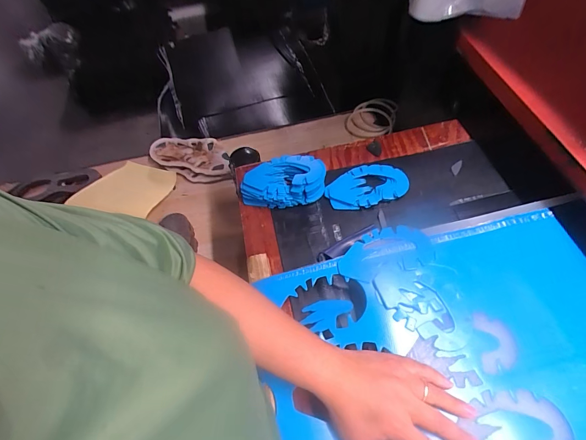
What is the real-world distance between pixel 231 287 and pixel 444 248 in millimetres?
283

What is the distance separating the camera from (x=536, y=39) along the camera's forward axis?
469mm

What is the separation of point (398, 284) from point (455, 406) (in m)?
0.137

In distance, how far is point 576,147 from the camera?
406mm

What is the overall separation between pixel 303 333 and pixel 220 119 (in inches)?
44.34

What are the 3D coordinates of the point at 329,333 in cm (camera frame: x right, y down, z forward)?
(4.5, 14.1, 40.3)

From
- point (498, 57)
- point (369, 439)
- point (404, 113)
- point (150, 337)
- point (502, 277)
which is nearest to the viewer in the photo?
point (150, 337)

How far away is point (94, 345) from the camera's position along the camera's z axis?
192 mm

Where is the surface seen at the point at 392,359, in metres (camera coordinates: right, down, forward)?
(0.110, 0.153, 0.357)

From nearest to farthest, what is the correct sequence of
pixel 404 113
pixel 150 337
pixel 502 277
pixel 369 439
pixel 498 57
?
1. pixel 150 337
2. pixel 369 439
3. pixel 502 277
4. pixel 498 57
5. pixel 404 113

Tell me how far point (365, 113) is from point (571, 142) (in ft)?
2.185

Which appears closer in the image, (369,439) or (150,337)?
(150,337)

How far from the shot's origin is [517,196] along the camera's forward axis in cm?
50.7

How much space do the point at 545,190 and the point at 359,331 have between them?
1.186 ft

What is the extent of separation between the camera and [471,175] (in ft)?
1.771

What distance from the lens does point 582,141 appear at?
0.400 meters

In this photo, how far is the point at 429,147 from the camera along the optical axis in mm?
596

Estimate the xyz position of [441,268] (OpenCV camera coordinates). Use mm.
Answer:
(192, 62, 420)

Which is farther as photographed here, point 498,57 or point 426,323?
point 498,57

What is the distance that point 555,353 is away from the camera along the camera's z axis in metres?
0.361

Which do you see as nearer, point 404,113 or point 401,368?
point 401,368

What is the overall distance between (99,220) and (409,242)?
0.367m

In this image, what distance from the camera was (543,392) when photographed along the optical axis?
34.1 centimetres
